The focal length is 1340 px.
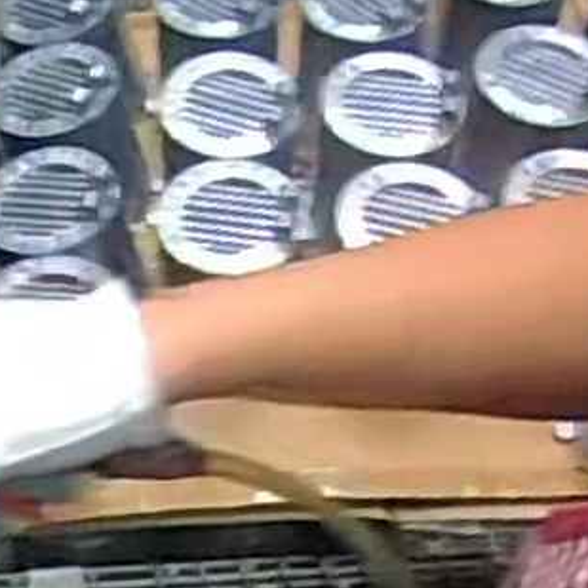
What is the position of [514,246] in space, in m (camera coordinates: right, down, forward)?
(0.077, -0.017, 0.478)

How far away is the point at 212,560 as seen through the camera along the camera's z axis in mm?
824

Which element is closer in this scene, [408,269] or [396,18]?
[408,269]

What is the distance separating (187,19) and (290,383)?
447 mm

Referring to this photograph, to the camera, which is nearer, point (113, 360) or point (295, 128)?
point (113, 360)

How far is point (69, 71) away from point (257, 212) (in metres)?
0.180

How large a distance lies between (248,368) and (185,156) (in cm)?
36.8

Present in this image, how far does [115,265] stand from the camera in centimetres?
79.2

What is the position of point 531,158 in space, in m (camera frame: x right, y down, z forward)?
(0.140, -0.080, 0.809)

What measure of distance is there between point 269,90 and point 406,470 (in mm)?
248

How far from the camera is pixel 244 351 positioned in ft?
1.507

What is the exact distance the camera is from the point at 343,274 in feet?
1.544

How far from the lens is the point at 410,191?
79.8 centimetres

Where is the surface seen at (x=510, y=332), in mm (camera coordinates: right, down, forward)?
(76, 13, 484)

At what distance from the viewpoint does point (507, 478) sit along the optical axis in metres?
0.782

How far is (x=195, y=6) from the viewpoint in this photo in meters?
0.874

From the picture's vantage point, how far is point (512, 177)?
2.644 feet

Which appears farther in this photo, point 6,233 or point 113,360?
point 6,233

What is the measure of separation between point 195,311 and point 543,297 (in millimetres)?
123

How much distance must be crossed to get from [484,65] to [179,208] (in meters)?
0.213

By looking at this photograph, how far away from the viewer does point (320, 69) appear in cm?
85.0
